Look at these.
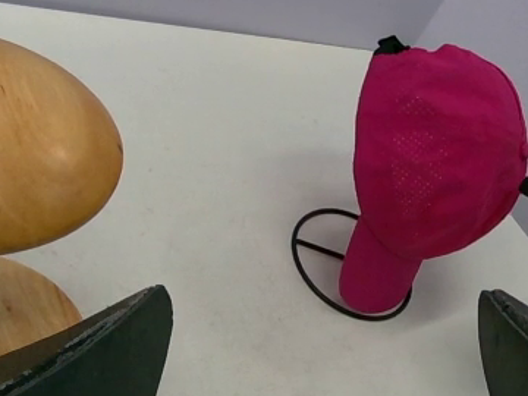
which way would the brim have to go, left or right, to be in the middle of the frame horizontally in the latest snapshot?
left

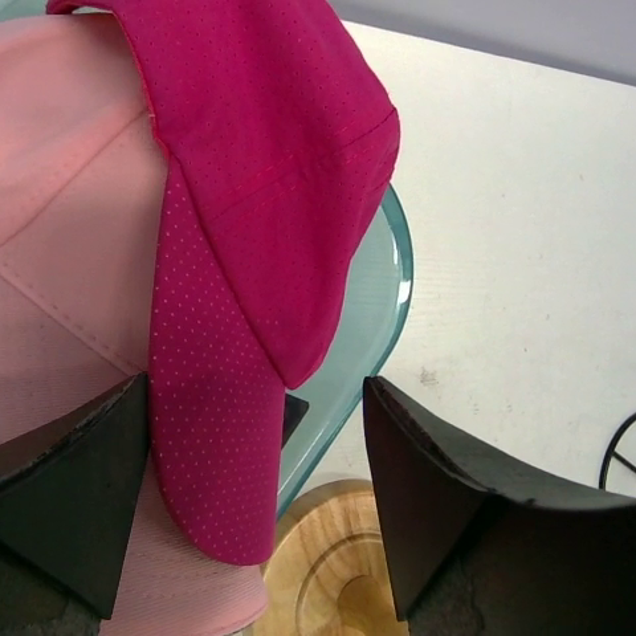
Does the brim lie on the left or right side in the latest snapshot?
left

